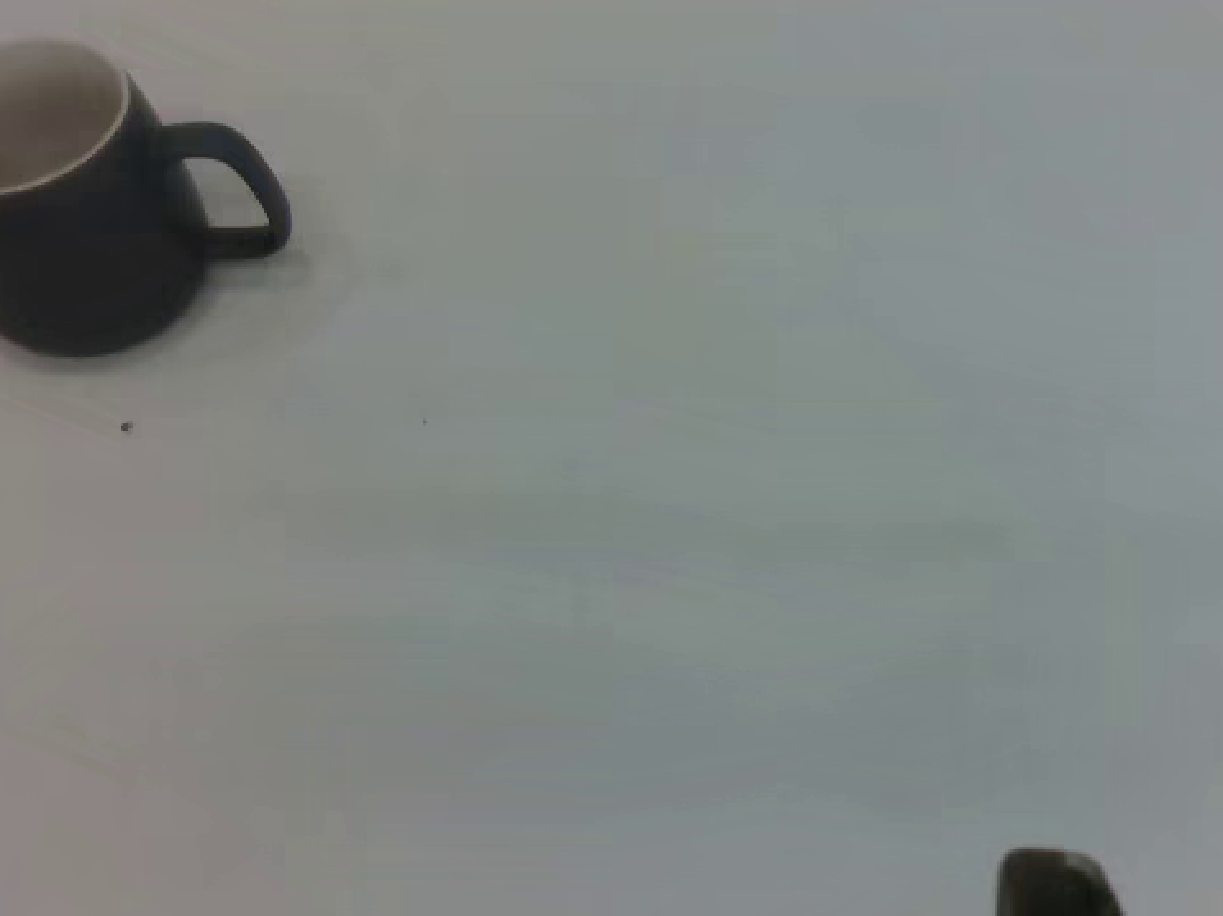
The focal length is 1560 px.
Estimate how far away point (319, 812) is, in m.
0.497
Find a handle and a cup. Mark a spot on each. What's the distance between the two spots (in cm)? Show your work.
Handle: pixel (180, 142), depth ~ 56.1 cm
Cup: pixel (85, 237), depth ~ 54.2 cm
Offset in the image plane ~ 4.5 cm
Depth offset = 56.1 - 54.2 = 1.9 cm
Total distance = sqrt(offset in the image plane**2 + depth offset**2) = sqrt(4.5**2 + 1.9**2) = 4.9 cm
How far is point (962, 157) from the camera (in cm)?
64.9
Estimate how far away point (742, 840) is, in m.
0.491
